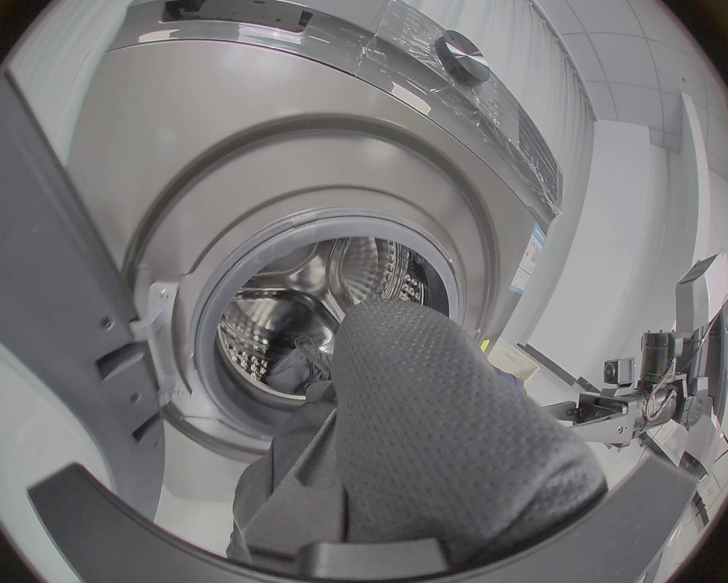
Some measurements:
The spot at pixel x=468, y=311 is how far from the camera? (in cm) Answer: That's 28.7 centimeters.
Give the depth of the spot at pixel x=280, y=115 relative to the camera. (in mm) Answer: I'd say 111 millimeters.
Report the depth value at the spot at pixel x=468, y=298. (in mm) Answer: Depth: 274 millimeters.
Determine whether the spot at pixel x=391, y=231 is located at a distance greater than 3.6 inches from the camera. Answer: Yes
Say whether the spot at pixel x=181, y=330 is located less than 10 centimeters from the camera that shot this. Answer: No
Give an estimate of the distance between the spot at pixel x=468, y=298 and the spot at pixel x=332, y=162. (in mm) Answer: They're about 238 millimeters apart.
